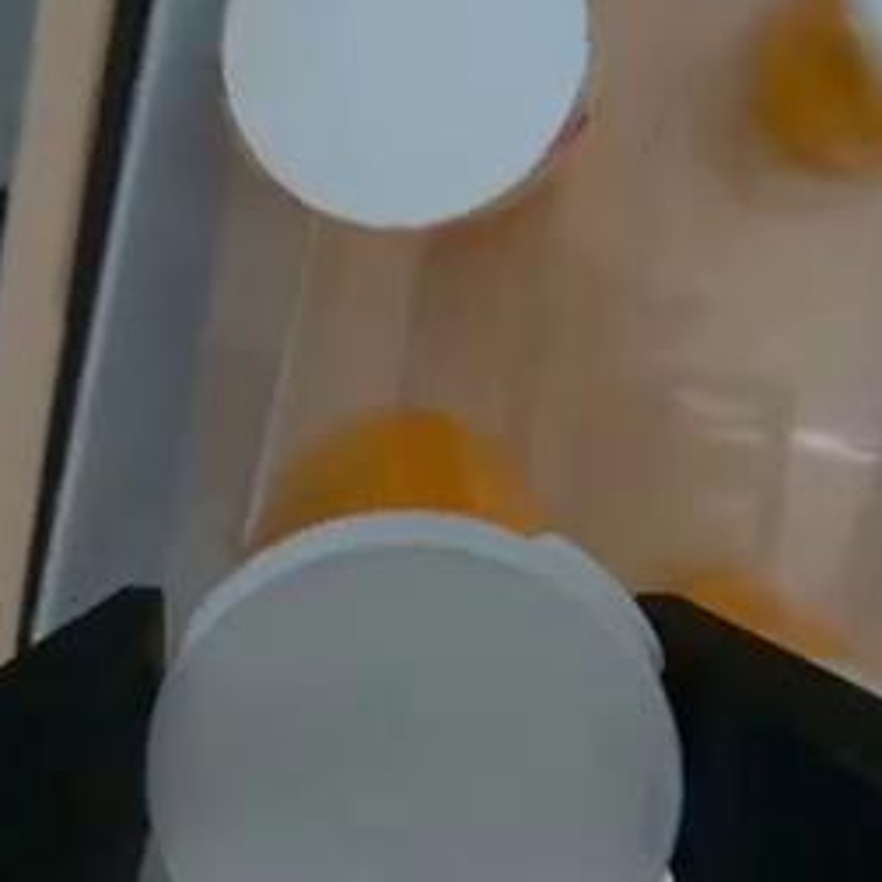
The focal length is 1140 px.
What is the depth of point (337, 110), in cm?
13.1
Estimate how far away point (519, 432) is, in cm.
20.1
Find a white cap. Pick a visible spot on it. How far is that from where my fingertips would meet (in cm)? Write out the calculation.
Where the fingertips would meet: pixel (415, 657), depth ~ 11.0 cm
White cap: pixel (407, 22), depth ~ 12.7 cm
Ahead = object depth - fingertip depth = 12.7 - 11.0 = 1.7 cm
Right of the fingertips ~ 0.1 cm
Down from the fingertips ~ -6.8 cm
Total distance = sqrt(ahead**2 + right**2 + down**2) = sqrt(1.7**2 + 0.1**2 + (-6.8)**2) = 7.0 cm
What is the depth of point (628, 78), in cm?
19.1
